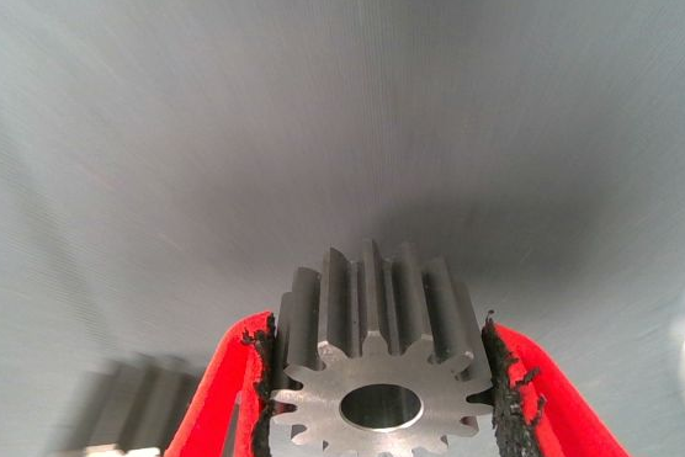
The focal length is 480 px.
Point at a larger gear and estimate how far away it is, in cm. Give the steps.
Pixel: (381, 357)
Endpoints: (276, 344), (486, 358)
Size in pixels = sqrt((486 - 276)**2 + (358 - 344)**2) = 210 px
Actual size ~ 3.7 cm
Depth = focal length * actual size / size in pixels = 480 * 3.7 / 210 = 8.5 cm
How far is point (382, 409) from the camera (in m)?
0.093
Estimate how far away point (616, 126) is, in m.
0.106
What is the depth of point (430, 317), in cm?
8.7
